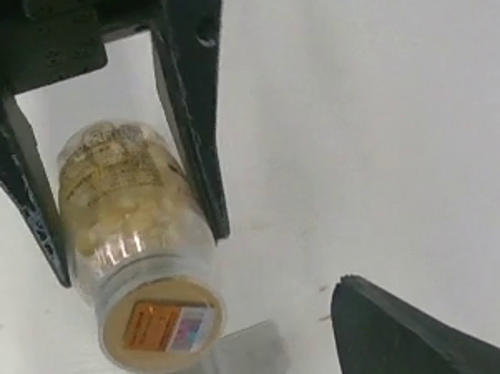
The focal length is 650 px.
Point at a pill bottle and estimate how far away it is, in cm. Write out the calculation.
Position in the image: (138, 233)
Edges: (71, 274), (204, 217)
Size in pixels = sqrt((204 - 71)^2 + (274 - 217)^2) = 145 px
Real size ≈ 4.7 cm
Distance from the camera = focal length * real size / size in pixels = 650 * 4.7 / 145 = 21.1 cm
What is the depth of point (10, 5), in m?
0.204
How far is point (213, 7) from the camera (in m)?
0.188
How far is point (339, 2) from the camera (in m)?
0.445
